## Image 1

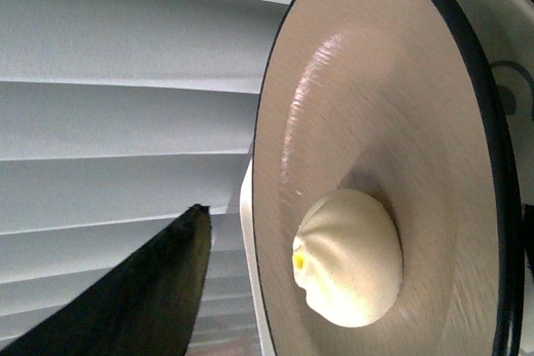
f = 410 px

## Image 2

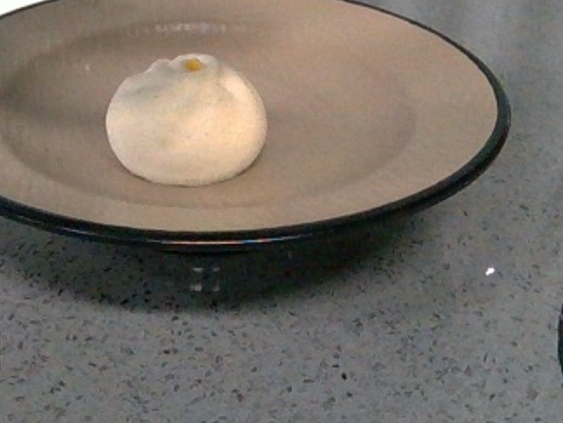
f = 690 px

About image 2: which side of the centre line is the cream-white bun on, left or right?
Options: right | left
left
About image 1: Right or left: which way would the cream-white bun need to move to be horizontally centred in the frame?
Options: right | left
left
